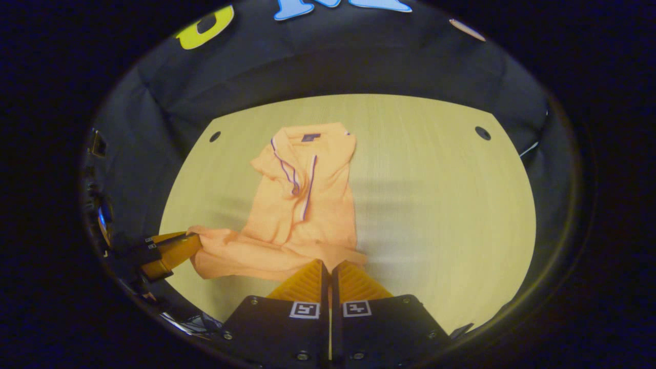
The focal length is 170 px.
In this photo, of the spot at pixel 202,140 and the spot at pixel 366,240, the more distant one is the spot at pixel 202,140.
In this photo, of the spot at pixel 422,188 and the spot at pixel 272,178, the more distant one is the spot at pixel 272,178.
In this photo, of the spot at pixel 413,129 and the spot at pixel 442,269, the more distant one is the spot at pixel 413,129.
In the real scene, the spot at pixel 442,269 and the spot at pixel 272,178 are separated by 35 cm, point to point.
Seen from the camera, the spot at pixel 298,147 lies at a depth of 35 cm.
